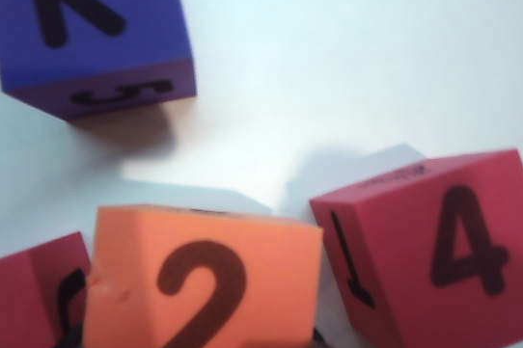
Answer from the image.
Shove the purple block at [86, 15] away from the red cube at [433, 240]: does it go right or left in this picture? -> left
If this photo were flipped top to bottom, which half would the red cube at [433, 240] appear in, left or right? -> right
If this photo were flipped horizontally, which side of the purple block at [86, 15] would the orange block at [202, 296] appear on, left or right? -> left
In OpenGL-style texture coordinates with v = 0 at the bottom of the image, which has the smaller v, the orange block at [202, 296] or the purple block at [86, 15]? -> the orange block
